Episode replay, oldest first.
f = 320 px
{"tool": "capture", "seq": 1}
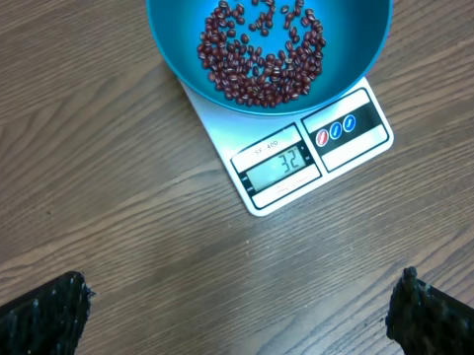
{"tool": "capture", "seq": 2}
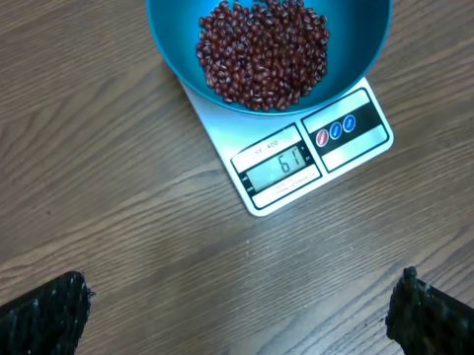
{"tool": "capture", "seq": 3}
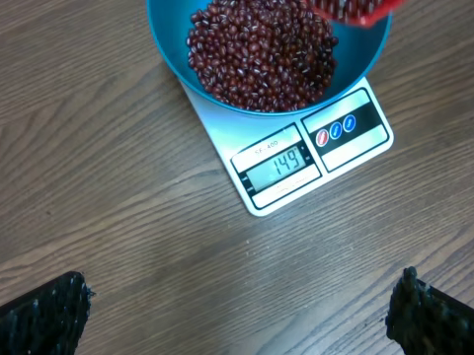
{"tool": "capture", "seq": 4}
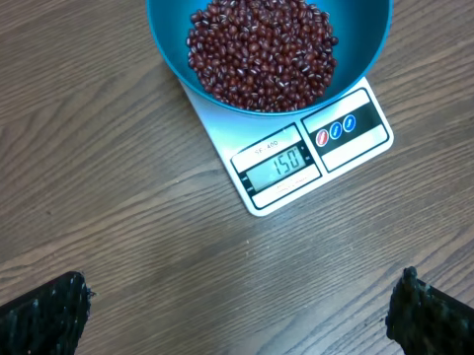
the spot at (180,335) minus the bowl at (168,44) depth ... 0.060m
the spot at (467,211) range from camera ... 0.301m
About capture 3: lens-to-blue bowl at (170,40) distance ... 0.241m
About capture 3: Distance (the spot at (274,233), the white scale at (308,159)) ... 0.076m
